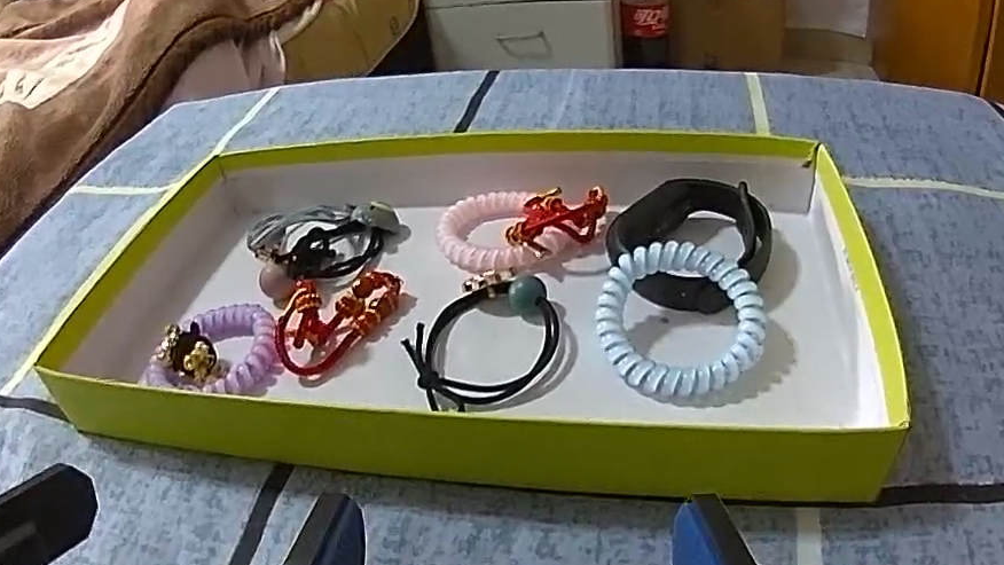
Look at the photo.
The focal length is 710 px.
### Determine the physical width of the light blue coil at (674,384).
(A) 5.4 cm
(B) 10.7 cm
A

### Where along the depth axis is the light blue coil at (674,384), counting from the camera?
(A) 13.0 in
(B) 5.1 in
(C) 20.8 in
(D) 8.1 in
D

